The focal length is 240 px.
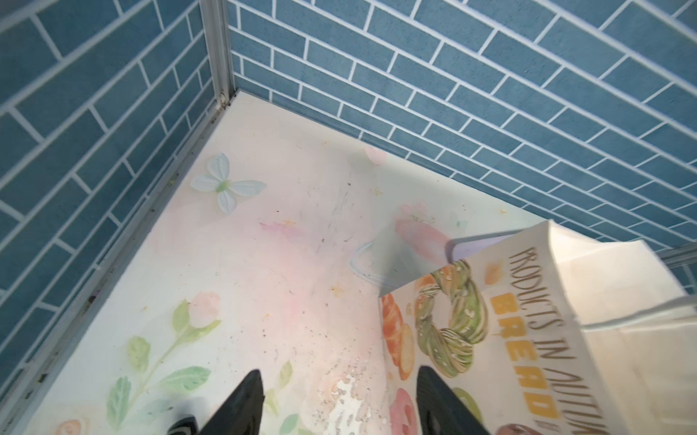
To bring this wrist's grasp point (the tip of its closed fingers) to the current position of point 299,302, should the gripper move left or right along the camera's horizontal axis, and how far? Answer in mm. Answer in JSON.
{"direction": "left", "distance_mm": 63}

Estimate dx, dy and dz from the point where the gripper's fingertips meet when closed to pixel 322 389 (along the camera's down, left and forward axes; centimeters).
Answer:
(15.0, 2.4, 24.5)

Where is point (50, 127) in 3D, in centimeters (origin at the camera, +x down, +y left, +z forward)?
(-10.7, 30.5, 25.6)

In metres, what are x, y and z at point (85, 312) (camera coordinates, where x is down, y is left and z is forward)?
(0.091, 0.323, 0.307)

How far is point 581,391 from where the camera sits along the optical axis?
0.465ft

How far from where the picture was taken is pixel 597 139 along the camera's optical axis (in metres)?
0.49

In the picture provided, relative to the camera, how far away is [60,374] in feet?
0.90

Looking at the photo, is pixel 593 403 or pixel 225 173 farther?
pixel 225 173

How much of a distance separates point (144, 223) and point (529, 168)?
0.78m

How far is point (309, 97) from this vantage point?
1.794 ft

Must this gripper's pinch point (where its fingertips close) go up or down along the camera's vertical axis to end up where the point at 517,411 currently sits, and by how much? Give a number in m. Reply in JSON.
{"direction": "down", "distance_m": 0.070}

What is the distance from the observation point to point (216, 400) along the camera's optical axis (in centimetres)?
30.2

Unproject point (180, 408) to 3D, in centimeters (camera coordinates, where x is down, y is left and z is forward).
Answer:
(19.3, 19.0, 28.9)

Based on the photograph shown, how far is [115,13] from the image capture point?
0.29 meters

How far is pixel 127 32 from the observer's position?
309 millimetres

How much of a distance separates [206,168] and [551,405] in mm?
512

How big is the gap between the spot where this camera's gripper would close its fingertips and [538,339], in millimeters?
155

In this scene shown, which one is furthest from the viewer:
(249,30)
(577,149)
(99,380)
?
(577,149)

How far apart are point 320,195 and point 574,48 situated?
46.6 centimetres

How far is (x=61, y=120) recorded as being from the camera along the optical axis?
263 millimetres

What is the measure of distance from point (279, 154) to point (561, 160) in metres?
0.61

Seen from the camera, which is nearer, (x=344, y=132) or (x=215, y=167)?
(x=215, y=167)

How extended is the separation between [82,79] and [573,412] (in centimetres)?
51.9

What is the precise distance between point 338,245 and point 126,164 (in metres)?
0.34

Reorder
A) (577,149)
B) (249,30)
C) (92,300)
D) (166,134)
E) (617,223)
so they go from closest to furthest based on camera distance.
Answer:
(92,300) → (166,134) → (249,30) → (577,149) → (617,223)

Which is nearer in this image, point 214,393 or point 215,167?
point 214,393

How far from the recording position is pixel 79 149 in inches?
11.49
